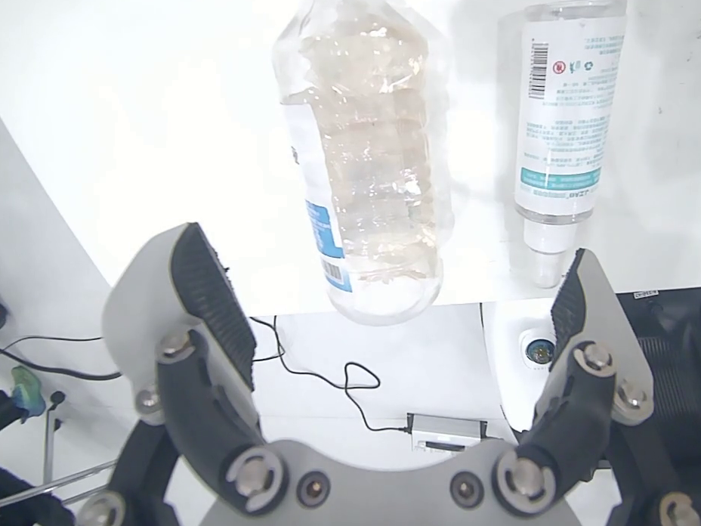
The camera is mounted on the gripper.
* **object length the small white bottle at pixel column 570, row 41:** 5 in.
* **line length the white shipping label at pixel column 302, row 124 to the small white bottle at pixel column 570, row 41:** 4 in.
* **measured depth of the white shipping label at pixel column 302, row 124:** 6 in.
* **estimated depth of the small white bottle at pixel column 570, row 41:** 5 in.
